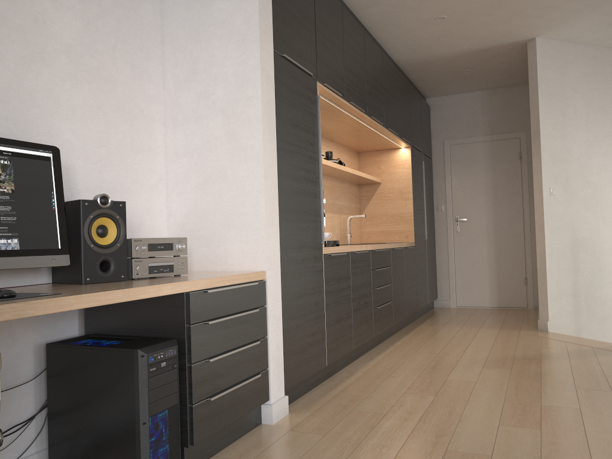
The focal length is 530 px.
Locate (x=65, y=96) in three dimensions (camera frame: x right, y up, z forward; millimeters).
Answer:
(-1035, 572, 2280)

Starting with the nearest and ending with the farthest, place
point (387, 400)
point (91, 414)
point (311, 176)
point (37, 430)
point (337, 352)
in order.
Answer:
1. point (91, 414)
2. point (37, 430)
3. point (387, 400)
4. point (311, 176)
5. point (337, 352)

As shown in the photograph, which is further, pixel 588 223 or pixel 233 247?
pixel 588 223

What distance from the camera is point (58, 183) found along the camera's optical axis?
2.03 m

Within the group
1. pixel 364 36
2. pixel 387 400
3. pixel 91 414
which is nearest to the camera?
pixel 91 414

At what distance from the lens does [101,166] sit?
2.45 m

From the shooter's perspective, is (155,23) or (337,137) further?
(337,137)

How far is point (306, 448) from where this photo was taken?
7.45 feet

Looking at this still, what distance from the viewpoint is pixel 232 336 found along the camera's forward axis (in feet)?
7.59

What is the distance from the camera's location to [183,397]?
2.05m

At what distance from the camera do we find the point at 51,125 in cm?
221

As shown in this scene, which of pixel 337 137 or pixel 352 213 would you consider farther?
pixel 352 213

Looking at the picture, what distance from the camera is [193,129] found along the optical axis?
280 centimetres

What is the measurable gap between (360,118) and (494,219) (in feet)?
9.85

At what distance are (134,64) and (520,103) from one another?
513cm

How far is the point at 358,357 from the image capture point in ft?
13.1

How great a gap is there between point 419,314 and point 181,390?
4314mm

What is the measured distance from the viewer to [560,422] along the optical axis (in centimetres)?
248

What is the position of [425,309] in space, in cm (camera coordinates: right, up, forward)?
(141, -95, 629)

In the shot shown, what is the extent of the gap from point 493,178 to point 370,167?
5.63 ft

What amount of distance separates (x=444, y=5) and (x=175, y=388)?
11.6ft

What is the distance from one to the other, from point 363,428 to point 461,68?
440 cm

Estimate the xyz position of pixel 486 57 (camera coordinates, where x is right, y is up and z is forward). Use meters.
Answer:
(1.83, 1.75, 5.36)
